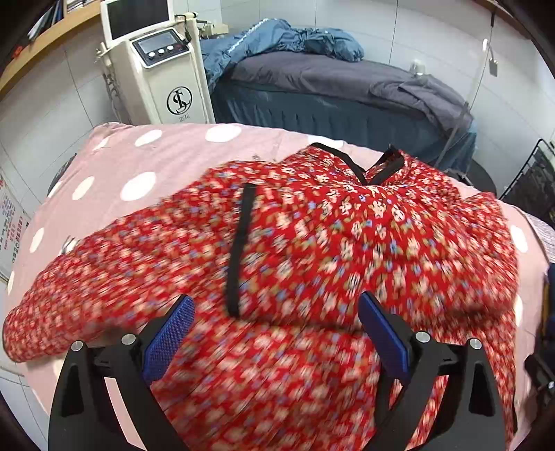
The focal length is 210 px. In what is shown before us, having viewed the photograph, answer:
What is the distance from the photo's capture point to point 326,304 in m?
0.154

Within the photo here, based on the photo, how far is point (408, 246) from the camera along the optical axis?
150mm

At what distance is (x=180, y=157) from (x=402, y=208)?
0.373m

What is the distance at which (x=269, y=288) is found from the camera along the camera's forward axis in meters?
0.163

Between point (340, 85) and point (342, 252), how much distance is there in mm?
787

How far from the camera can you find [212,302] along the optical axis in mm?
171

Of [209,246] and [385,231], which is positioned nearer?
[385,231]

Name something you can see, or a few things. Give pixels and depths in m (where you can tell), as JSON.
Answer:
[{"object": "trailing sleeve", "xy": [80, 288]}, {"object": "pink polka-dot bed", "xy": [146, 162], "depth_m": 0.360}]

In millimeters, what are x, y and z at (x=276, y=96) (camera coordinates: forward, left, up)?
(887, 3, 667)

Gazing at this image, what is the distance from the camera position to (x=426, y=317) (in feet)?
0.436

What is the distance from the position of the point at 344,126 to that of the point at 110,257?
879 millimetres

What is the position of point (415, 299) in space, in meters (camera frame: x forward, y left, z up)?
(0.137, -0.109, -0.051)

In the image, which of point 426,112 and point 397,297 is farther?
point 426,112

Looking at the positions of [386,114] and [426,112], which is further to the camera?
[386,114]

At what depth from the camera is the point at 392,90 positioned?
526 millimetres

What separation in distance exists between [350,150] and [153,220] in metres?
0.344

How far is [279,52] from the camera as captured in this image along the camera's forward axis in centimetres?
96.9

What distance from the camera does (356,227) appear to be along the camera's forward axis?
0.165 meters
